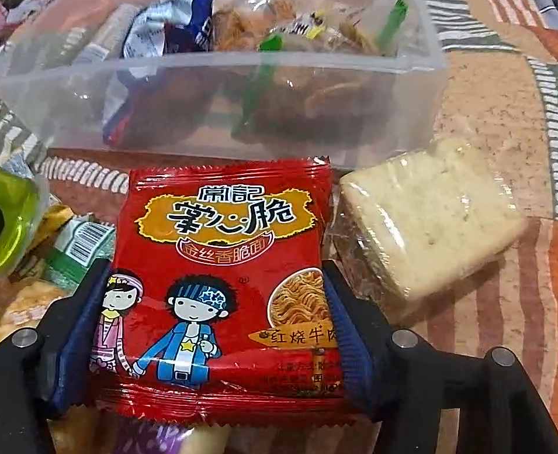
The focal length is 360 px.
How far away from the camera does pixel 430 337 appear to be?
14.0 cm

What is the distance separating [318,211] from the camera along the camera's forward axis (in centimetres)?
12.7

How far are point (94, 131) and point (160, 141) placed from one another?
44mm

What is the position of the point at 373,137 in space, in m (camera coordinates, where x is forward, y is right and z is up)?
(0.155, 0.043, 0.038)

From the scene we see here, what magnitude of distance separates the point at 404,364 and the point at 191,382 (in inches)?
1.99

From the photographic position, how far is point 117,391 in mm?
83

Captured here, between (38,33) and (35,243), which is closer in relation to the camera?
(35,243)

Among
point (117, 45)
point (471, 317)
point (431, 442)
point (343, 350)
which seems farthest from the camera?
point (117, 45)

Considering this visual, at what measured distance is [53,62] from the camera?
0.688 feet

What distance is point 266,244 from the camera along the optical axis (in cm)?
11.4

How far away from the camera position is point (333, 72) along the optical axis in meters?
0.124

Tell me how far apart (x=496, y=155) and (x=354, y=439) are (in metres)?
0.158

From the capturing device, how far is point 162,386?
0.274 feet

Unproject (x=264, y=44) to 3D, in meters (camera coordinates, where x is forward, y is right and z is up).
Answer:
(0.133, -0.004, 0.073)

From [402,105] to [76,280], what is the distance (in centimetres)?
15.6

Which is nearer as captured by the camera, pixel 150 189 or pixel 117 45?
pixel 150 189

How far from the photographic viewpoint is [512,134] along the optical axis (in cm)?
17.4

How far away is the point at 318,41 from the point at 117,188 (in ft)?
0.448

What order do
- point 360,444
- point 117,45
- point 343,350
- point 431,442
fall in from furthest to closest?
point 117,45 → point 360,444 → point 343,350 → point 431,442

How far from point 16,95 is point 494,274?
28.1 centimetres

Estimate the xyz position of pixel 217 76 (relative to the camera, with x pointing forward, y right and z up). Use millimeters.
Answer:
(135, -24, 60)

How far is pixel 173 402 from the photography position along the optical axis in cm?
8.4

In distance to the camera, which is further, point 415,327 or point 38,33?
point 38,33
